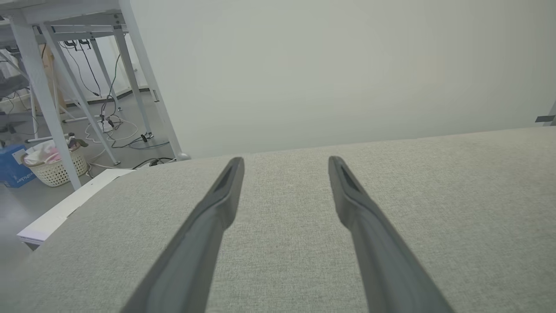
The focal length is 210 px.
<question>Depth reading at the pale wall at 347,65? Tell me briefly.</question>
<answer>Looks like 55.0 cm.</answer>
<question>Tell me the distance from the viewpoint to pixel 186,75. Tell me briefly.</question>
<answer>About 57.8 cm from the camera.</answer>
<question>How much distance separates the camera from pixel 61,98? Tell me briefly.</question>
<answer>Maybe 236.2 cm.</answer>
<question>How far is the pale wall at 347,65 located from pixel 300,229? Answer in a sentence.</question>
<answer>That's roughly 46.4 cm.</answer>
